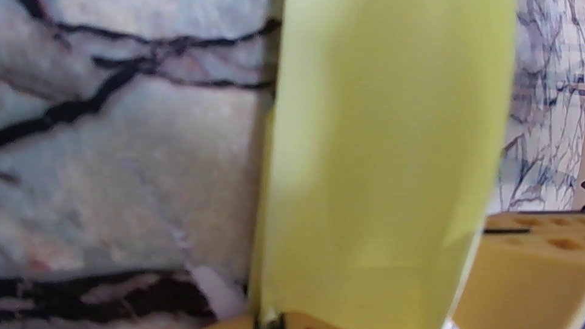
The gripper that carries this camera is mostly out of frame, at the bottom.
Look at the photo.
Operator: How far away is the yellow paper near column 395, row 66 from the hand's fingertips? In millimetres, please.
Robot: 75 mm
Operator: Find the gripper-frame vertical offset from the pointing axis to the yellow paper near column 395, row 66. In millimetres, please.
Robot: up: 49 mm
